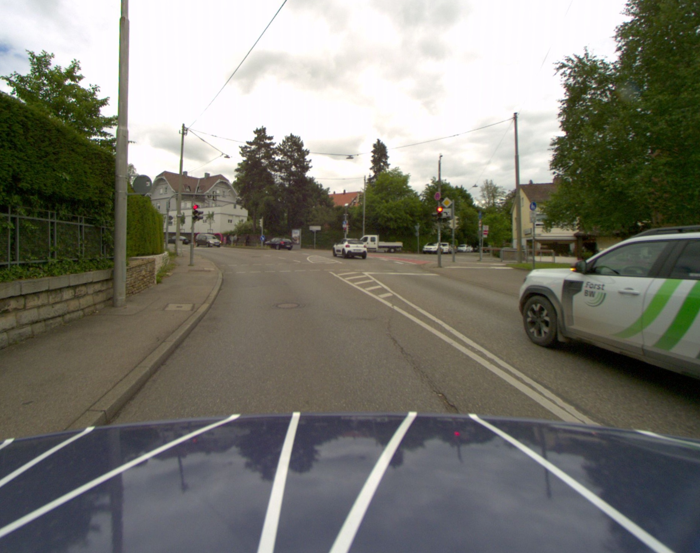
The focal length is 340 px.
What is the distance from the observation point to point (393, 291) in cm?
1083

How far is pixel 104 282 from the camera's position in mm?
6184

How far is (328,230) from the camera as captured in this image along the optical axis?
1842 inches

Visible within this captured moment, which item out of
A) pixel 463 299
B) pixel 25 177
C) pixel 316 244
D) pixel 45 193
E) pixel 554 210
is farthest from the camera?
pixel 316 244

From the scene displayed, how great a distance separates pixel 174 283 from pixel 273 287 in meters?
3.47

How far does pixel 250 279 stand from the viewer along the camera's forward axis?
44.4 feet

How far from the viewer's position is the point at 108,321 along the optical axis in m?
5.91

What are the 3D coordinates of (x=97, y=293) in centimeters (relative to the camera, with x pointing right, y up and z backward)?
(-490, -36, -603)

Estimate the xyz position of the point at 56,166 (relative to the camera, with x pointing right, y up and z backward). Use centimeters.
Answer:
(-459, 169, -457)

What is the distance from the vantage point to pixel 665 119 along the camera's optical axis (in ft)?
37.0

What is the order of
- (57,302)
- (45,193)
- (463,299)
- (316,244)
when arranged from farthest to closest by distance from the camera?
(316,244) > (463,299) > (57,302) > (45,193)

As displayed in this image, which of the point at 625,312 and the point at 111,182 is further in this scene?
the point at 111,182

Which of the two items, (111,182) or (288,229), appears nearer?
(111,182)

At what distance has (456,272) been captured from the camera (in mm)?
17250

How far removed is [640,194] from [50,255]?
14682mm

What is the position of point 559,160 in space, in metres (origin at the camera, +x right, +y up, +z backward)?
(8.16, 4.72, -14.80)

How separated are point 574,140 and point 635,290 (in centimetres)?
1241

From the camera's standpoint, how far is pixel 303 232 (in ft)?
156

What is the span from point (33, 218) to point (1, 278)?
1132 mm

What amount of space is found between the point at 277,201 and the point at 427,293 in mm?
39165

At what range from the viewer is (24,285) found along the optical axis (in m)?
4.23

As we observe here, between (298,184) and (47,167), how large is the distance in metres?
44.0

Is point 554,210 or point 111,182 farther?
point 554,210
